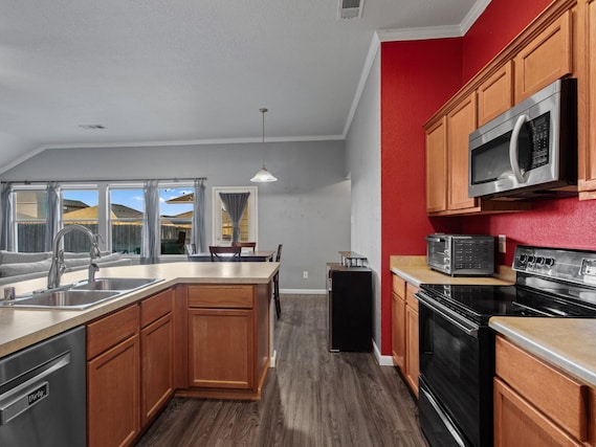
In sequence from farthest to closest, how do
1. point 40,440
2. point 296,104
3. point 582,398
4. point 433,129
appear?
point 296,104 > point 433,129 > point 40,440 > point 582,398

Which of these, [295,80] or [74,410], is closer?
[74,410]

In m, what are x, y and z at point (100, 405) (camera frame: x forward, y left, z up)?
(1.41, 0.89, -0.82)

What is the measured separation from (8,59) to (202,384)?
3657mm

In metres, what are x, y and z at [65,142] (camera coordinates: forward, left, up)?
(6.12, 4.57, 1.59)

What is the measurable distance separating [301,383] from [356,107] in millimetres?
3499

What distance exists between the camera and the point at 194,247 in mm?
5352

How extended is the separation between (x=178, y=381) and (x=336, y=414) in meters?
1.11

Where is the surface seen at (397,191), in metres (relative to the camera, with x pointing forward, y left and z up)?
(2.86, -0.87, 0.28)

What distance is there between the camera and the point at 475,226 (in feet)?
8.80

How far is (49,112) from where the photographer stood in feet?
15.0

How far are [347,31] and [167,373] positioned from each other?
304 centimetres

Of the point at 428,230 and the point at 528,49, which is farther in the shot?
the point at 428,230

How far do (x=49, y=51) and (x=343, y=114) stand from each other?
3589 mm

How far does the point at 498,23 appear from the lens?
7.67 ft

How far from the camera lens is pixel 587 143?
4.06ft

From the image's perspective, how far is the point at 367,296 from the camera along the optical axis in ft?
10.4

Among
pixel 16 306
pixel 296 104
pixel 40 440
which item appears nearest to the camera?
pixel 40 440

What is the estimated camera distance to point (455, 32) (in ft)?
9.27

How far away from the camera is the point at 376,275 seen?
9.97ft

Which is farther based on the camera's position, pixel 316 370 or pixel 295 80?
pixel 295 80

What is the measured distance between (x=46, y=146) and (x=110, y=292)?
245 inches

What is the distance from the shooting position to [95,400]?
4.53 ft
